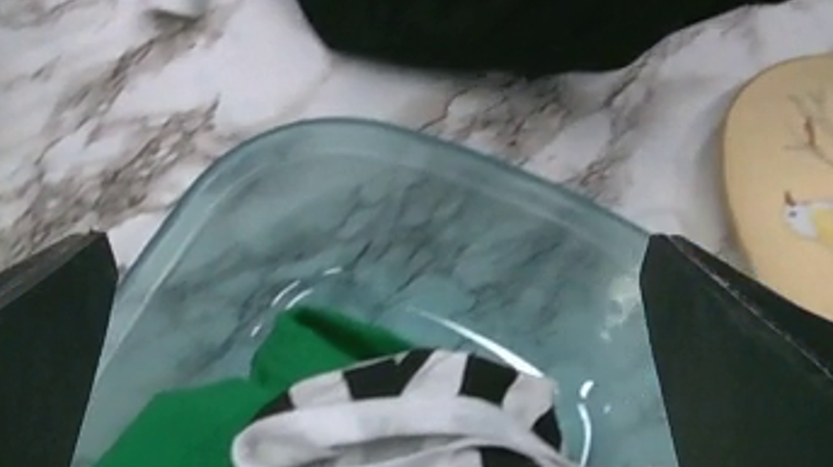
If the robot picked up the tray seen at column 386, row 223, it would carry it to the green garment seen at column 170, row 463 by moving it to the left in the frame.
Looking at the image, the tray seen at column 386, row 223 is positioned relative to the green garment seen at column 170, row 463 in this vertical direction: up.
